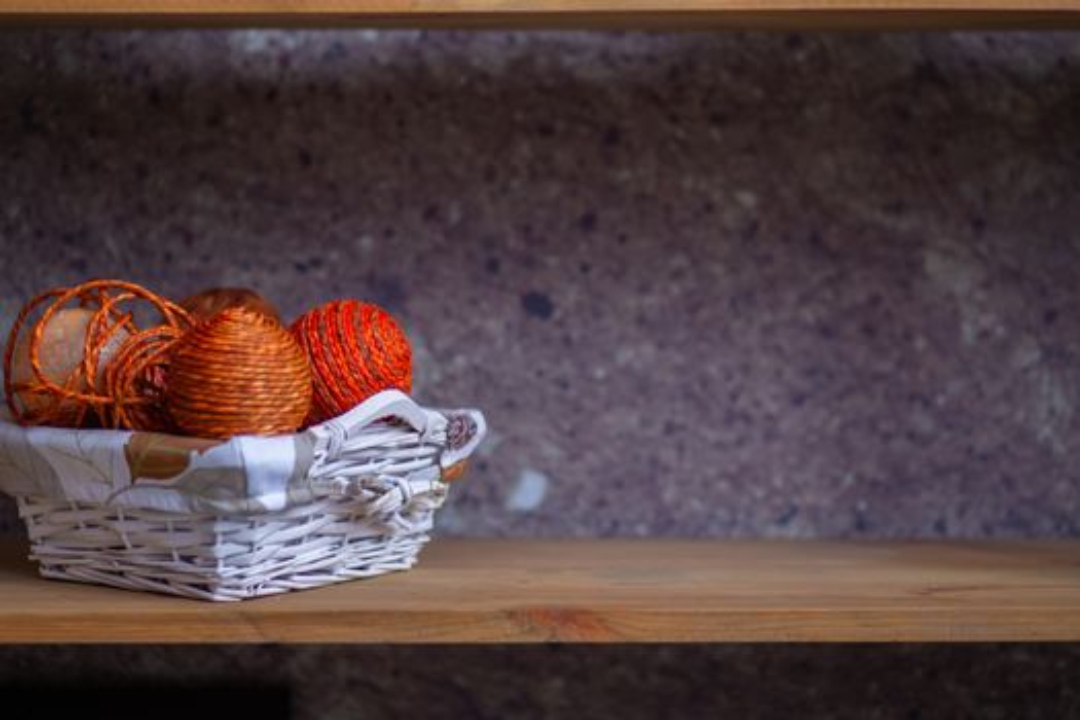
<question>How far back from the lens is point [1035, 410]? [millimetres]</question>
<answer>approximately 1482 mm</answer>
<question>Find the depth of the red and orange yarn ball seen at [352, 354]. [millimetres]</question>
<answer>approximately 1242 mm</answer>
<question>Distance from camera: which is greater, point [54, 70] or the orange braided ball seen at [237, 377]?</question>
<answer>point [54, 70]</answer>
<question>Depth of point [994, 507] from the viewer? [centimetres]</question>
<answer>approximately 148.7 cm</answer>
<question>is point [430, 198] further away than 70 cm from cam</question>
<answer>yes</answer>
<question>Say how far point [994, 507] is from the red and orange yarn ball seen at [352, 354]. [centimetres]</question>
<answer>approximately 50.8 cm</answer>
